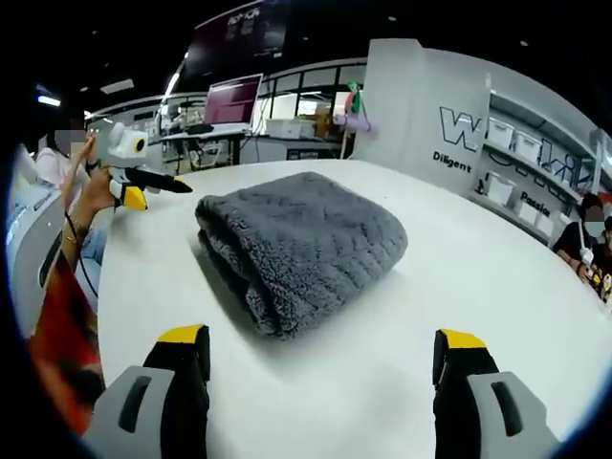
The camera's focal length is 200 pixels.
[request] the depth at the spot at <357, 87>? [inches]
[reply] 80.6 in.
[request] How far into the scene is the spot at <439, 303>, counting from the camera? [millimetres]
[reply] 187 mm.
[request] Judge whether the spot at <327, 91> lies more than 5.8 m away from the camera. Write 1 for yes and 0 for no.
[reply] 0
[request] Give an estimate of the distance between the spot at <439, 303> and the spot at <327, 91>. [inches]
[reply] 173.5 in.
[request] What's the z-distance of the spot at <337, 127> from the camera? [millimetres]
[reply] 2582 mm.
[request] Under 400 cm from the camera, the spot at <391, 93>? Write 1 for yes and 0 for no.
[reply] 1
